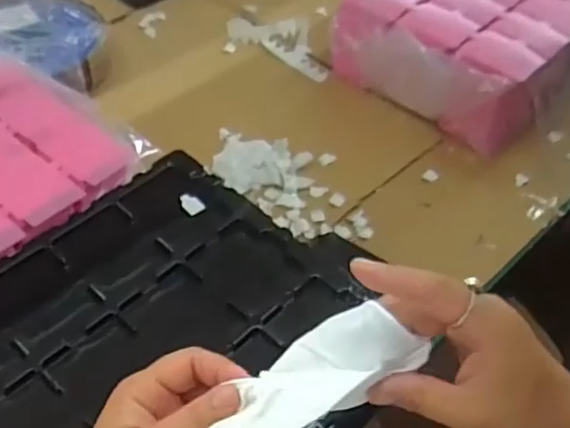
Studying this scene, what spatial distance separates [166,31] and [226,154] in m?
0.418

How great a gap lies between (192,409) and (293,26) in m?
1.012

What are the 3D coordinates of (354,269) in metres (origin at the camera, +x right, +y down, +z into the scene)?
(0.034, 0.028, 0.300)

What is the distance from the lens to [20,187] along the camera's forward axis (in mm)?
709

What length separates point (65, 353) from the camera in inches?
20.82

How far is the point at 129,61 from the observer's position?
1112mm

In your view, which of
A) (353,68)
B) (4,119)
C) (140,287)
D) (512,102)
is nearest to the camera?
(140,287)

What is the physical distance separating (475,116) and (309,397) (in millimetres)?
764

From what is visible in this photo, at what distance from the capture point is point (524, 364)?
29.0 cm

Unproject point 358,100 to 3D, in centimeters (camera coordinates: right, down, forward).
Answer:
(12.7, -19.5, 108.2)

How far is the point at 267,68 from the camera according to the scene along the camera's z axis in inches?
44.08

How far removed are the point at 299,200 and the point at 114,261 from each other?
319 mm

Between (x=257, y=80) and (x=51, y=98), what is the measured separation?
1.294ft

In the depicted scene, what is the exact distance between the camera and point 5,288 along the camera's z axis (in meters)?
0.560

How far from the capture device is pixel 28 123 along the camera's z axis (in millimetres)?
790

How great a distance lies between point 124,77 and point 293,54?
0.305 metres

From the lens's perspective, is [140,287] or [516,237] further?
[516,237]

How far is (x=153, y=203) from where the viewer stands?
0.659 metres

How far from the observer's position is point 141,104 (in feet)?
3.460

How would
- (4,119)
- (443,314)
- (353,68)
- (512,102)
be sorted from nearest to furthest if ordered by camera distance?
(443,314)
(4,119)
(512,102)
(353,68)

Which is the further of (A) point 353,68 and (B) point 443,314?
(A) point 353,68

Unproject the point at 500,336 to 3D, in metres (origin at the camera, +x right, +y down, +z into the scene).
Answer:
(0.103, 0.059, 0.291)

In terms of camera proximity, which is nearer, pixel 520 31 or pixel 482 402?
pixel 482 402
